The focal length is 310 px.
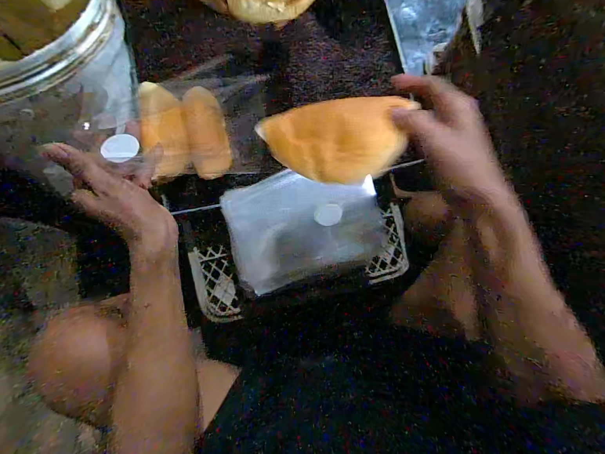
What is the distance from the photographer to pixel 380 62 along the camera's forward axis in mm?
550

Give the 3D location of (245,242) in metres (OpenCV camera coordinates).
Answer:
(-0.091, 0.025, 0.495)

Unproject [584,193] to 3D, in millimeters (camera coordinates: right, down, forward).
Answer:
(316, -37, 348)

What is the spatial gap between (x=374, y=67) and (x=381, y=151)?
0.328 m

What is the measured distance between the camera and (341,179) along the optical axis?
0.315 m

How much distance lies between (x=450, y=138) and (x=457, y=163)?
0.024 m

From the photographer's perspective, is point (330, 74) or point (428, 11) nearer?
point (330, 74)

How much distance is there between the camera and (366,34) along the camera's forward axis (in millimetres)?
538

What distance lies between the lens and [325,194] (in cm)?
50.3

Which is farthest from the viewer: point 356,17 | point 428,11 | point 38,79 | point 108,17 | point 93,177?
point 428,11

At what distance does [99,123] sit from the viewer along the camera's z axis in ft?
1.503

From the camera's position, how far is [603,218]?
0.334 meters

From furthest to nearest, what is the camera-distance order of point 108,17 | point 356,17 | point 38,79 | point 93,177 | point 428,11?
1. point 428,11
2. point 356,17
3. point 108,17
4. point 38,79
5. point 93,177

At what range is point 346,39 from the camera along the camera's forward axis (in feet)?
1.755

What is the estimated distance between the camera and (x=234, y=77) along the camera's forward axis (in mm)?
530

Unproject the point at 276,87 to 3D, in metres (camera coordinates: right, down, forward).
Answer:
(-0.045, -0.241, 0.537)

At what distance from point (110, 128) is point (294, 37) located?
0.332 metres

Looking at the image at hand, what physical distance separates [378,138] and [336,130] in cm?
4.1

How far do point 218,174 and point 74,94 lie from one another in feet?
0.696

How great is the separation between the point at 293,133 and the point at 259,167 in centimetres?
23.1

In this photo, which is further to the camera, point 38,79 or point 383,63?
point 383,63

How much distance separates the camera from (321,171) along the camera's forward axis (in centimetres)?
31.4

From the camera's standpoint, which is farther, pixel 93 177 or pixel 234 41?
pixel 234 41
